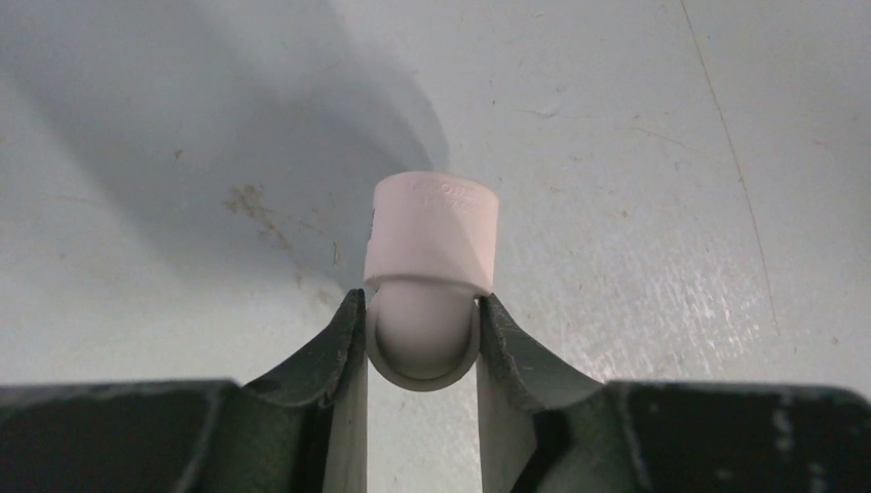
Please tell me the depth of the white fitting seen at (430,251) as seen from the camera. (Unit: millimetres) Estimated at 115 millimetres.
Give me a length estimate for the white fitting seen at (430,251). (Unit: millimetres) Looks like 59 millimetres.
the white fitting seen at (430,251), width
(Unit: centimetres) Roughly 3.5 centimetres.
